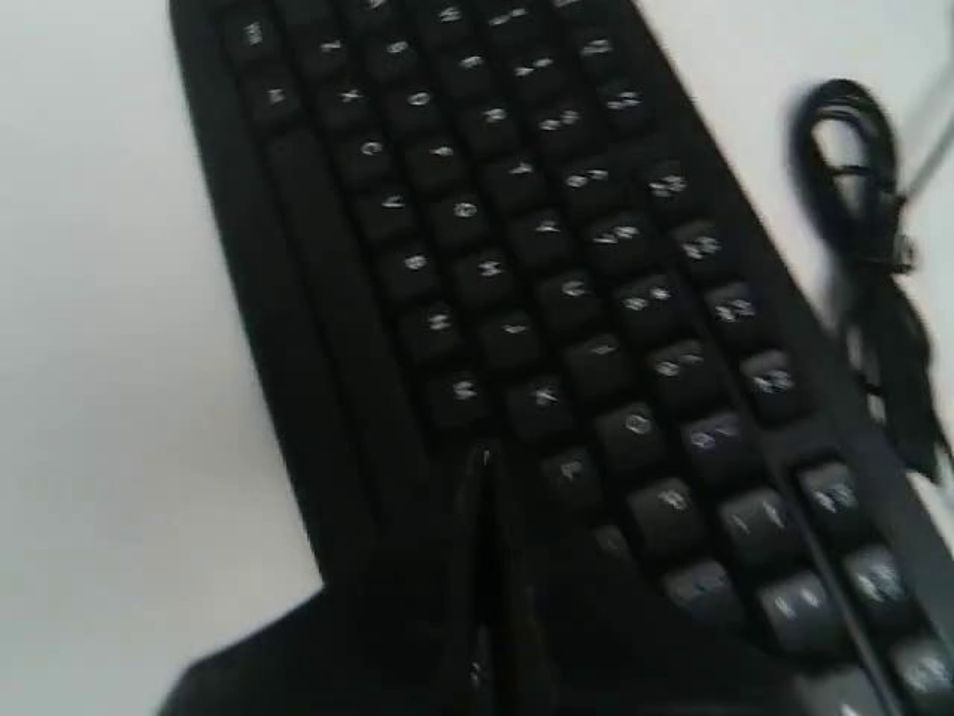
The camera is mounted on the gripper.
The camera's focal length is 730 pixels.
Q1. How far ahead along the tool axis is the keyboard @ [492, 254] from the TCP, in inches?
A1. 3.8 in from the fingertips.

